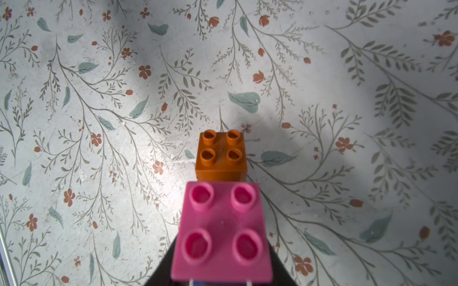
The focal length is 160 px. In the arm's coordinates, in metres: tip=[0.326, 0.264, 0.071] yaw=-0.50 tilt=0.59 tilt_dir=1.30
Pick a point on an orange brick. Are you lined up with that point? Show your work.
Orange brick: at (221, 157)
Going straight down, the gripper lands at: (232, 203)
Offset right in the picture ≈ -0.001 m
Offset up in the picture ≈ 0.040 m
Picture right, in the arm's axes = (cos(yaw), sin(yaw)) = (cos(-0.50), sin(-0.50)) = (0.878, -0.479)
Picture up, in the arm's axes = (-sin(yaw), cos(yaw)) = (0.479, 0.878)
Move = offset right × picture right + offset up × picture up = -0.001 × (0.878, -0.479) + 0.040 × (0.479, 0.878) = (0.018, 0.036) m
New position = tip + move = (0.326, 0.264) + (0.018, 0.036) = (0.344, 0.300) m
Length of the move = √(0.018² + 0.036²) = 0.040 m
Lined up (within 0.02 m)? 0.040 ≥ 0.02, so no
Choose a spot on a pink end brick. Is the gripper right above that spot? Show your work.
Pink end brick: at (221, 248)
Going straight down, the gripper lands at: (232, 203)
Offset right in the picture ≈ 0.005 m, after correcting for the viewing angle (in raw pixels, the point is left of the landing spot)
Offset up in the picture ≈ 0.011 m, after correcting for the viewing angle (in raw pixels, the point is below the landing spot)
Picture right, in the arm's axes = (cos(yaw), sin(yaw)) = (cos(-0.50), sin(-0.50)) = (0.878, -0.479)
Picture up, in the arm's axes = (-sin(yaw), cos(yaw)) = (0.479, 0.878)
Move = offset right × picture right + offset up × picture up = 0.005 × (0.878, -0.479) + 0.011 × (0.479, 0.878) = (0.010, 0.007) m
New position = tip + move = (0.326, 0.264) + (0.010, 0.007) = (0.336, 0.271) m
Length of the move = √(0.010² + 0.007²) = 0.012 m
Lined up (within 0.02 m)? 0.012 < 0.02, so yes
